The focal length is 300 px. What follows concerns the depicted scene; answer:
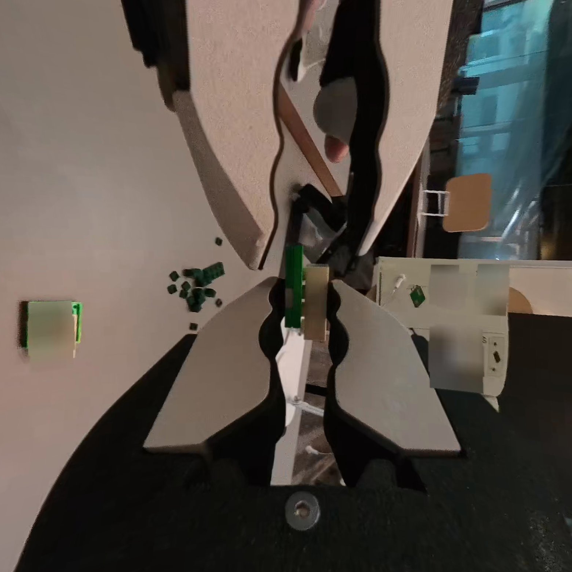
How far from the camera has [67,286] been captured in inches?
9.34

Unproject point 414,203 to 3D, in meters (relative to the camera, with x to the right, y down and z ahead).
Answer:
(0.740, -0.469, 1.682)

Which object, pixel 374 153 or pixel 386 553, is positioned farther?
pixel 374 153

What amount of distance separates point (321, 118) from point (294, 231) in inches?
16.60

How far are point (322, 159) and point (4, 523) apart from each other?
1.987 ft

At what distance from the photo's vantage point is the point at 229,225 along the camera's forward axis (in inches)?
3.90

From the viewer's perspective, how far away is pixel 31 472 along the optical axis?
0.219 m

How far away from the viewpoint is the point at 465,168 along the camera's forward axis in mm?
3907

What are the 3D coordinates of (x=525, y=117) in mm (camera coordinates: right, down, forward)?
(3045, -2125, 3692)

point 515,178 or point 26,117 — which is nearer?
point 26,117

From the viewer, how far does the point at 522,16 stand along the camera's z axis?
4007 millimetres

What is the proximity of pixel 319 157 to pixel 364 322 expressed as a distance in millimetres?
536

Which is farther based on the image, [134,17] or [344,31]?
[344,31]

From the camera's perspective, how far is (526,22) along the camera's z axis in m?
3.964

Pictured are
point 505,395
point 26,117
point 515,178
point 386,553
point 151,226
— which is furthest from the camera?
point 515,178

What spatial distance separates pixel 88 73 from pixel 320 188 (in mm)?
461

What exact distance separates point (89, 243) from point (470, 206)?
1946mm

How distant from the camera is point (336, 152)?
13.7 centimetres

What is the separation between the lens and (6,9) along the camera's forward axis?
206mm

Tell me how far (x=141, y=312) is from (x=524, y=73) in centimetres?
553.3

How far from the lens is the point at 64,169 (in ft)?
0.770

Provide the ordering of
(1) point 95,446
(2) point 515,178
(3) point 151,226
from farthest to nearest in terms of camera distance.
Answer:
1. (2) point 515,178
2. (3) point 151,226
3. (1) point 95,446

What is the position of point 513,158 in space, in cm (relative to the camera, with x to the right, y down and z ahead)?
(287.2, -159.5, 364.2)
